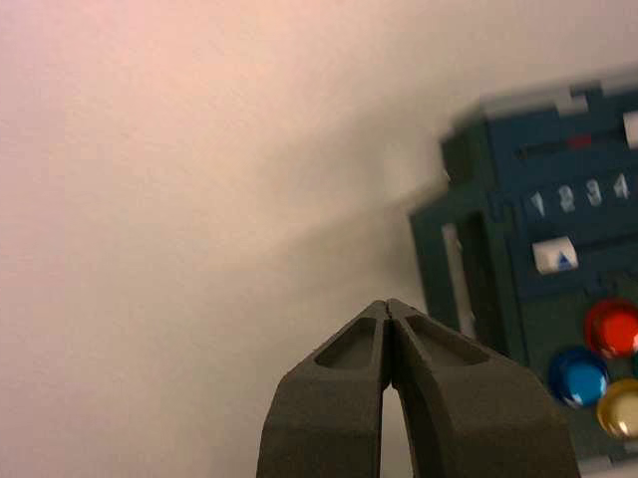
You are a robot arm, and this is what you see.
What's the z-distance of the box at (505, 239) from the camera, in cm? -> About 22.8cm from the camera.
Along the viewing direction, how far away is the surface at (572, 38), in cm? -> Depth: 30.0cm.
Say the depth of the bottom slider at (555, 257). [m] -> Looks like 0.224m.
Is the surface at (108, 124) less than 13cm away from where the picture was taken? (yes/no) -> no
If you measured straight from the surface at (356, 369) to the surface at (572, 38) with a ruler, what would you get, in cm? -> I'd say 32.9cm.
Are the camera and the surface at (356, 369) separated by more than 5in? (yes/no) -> no
